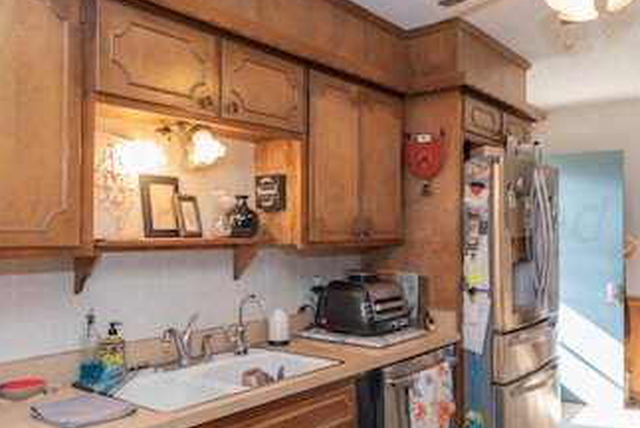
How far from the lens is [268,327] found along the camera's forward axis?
104 inches

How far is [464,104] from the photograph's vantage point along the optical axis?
295 cm

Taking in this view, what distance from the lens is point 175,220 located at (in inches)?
90.0

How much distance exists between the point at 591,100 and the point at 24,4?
4.29m

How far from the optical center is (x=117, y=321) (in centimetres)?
214

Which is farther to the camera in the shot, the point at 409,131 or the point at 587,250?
the point at 587,250

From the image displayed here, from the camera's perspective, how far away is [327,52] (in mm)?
2487

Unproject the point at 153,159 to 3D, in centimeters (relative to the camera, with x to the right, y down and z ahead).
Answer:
(-64, -21, 224)

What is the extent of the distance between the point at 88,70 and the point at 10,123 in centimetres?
29

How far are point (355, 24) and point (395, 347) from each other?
1525 millimetres

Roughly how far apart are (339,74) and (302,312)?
46.2 inches

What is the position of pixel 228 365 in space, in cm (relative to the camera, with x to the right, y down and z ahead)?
(-37, 62, 234)

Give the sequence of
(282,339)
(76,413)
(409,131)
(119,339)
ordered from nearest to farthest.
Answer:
1. (76,413)
2. (119,339)
3. (282,339)
4. (409,131)

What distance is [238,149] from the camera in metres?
2.58

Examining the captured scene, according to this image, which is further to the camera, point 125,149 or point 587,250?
point 587,250

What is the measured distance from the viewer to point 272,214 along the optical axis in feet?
8.36

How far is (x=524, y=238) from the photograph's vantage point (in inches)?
119

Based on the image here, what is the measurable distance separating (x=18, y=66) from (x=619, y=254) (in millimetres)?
4044

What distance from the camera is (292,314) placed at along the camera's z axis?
2.84m

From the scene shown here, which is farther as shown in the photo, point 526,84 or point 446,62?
point 526,84

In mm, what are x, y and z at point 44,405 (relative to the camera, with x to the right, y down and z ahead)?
(-800, 558, 1701)

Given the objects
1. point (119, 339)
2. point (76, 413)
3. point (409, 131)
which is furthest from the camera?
point (409, 131)

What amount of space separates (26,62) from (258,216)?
3.77ft
